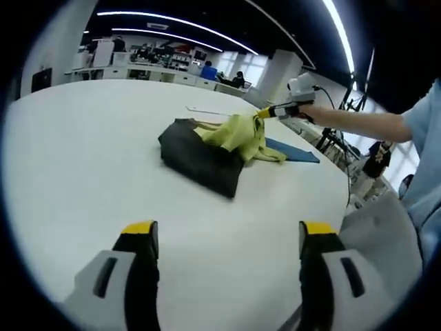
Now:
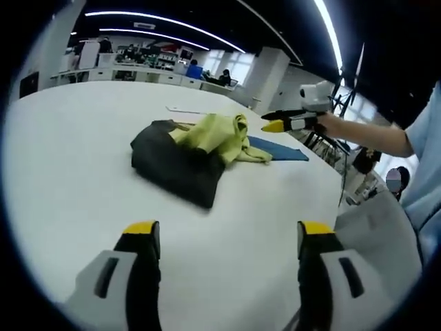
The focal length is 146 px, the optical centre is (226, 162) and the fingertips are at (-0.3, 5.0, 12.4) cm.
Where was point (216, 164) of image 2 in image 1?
[237, 161]
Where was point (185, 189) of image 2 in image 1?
[211, 182]
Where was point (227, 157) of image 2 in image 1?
[246, 155]
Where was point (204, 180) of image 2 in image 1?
[228, 174]
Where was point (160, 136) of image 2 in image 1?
[189, 134]
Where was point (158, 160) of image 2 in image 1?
[188, 155]
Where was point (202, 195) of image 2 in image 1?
[226, 188]
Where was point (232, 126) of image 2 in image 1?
[252, 128]
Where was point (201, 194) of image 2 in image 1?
[226, 186]
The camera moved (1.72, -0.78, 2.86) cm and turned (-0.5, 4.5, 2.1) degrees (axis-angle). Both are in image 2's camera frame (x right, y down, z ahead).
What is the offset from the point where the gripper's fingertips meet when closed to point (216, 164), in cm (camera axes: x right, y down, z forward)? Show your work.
In image 1: (237, 161)
Lens distortion: small
Corrected for the turn = (237, 161) rotated by (0.5, -4.5, -2.1) degrees = (225, 160)
Disparity in x = 225 - 216 = 9 px, too small to triangulate
Depth by eye ≈ 25.6 cm
Right of the camera ≈ -1.9 cm
Down from the camera ≈ 0.3 cm
Offset = (right, down, depth) - fingertips = (-1.9, 0.3, 25.6) - (-0.3, 5.0, 12.4) = (-1.6, -4.7, 13.2) cm
Between the fingers? no
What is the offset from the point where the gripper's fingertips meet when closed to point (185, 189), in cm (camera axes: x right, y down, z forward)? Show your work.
In image 1: (211, 182)
Lens distortion: too large to triangulate
Depth by eye ≈ 19.0 cm
Right of the camera ≈ -5.7 cm
Down from the camera ≈ 3.7 cm
Offset = (right, down, depth) - fingertips = (-5.7, 3.7, 19.0) - (-0.3, 5.0, 12.4) = (-5.4, -1.3, 6.6) cm
Between the fingers? no
